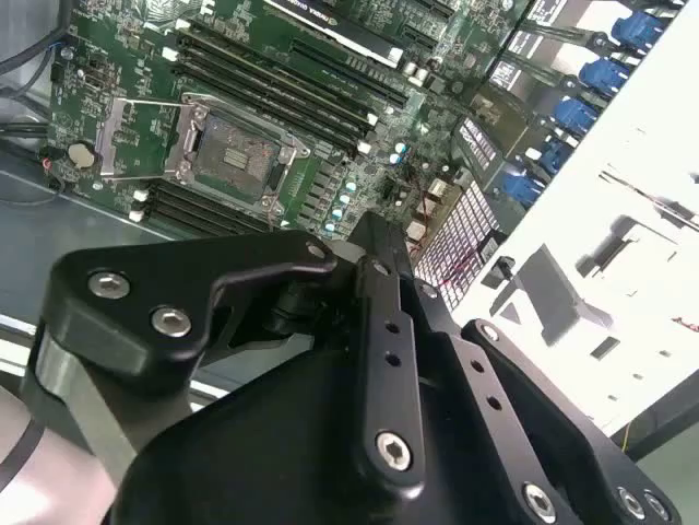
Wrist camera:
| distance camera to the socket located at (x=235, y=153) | 0.34m |
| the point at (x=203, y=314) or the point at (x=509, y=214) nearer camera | the point at (x=203, y=314) |
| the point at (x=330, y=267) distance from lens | 0.11m |
